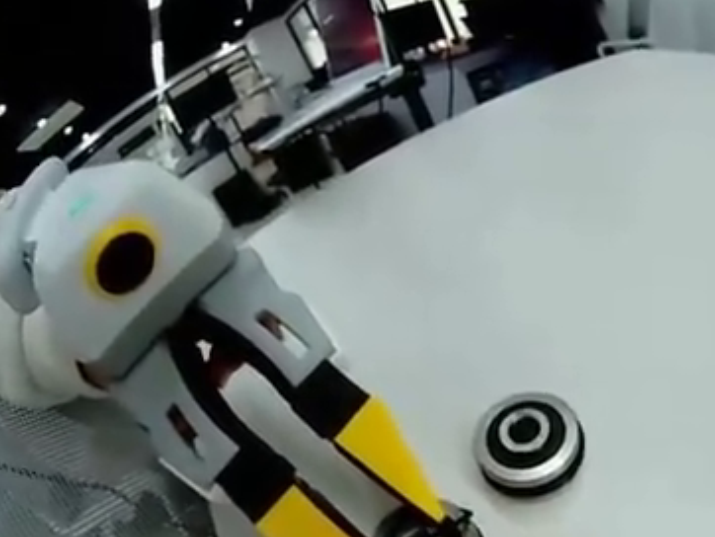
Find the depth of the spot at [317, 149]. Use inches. Around 112.1 in.
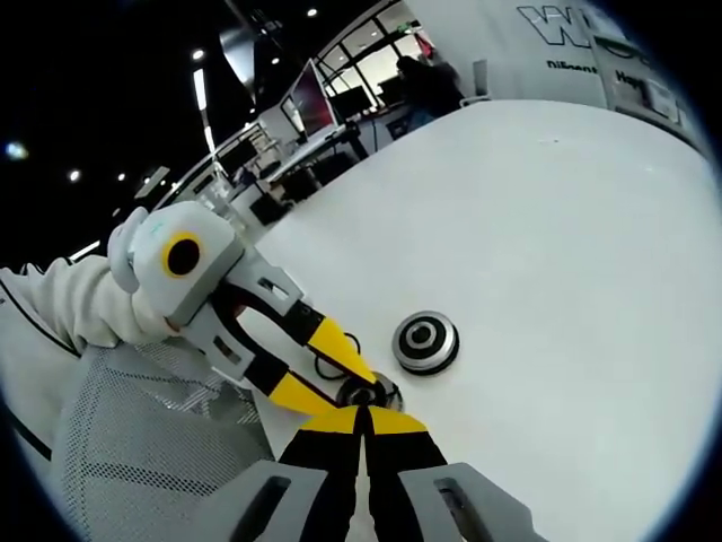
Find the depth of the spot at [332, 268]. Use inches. Around 11.2 in.
